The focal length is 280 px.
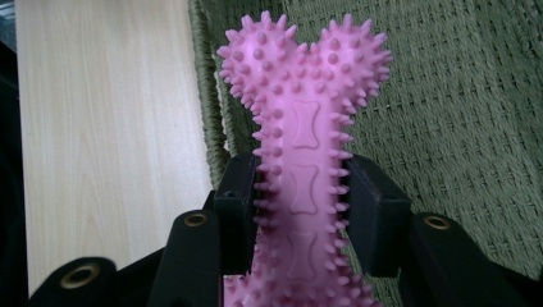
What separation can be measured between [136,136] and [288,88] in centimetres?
24.2

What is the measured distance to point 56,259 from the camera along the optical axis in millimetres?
266

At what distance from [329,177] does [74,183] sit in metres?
0.293

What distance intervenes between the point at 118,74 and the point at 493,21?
0.364 m

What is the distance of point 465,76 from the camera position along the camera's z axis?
0.787 feet

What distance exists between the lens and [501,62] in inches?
9.40

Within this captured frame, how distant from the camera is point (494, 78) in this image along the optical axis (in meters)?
0.236

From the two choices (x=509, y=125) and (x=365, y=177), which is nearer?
(x=365, y=177)

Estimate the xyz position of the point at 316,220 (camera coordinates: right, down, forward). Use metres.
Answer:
(0.012, 0.018, 0.075)

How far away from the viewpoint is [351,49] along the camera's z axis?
0.254 feet

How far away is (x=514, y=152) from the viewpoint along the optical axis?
0.225m

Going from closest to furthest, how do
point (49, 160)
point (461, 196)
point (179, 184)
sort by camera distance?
point (461, 196)
point (179, 184)
point (49, 160)

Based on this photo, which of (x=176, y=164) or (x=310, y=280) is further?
(x=176, y=164)

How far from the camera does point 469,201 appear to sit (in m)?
0.223

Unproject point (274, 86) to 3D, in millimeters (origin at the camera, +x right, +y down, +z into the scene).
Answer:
(1, -19, 78)

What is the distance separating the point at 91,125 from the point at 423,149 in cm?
32.0

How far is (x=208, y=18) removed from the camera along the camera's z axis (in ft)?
0.518

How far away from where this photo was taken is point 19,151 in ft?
1.199

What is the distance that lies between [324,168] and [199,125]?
21.3 centimetres

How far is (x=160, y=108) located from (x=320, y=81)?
0.237 meters

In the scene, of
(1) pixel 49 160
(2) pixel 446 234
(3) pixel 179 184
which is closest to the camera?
(2) pixel 446 234

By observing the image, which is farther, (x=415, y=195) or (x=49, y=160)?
(x=49, y=160)

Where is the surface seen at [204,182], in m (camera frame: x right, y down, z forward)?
(-0.062, 0.027, 0.259)
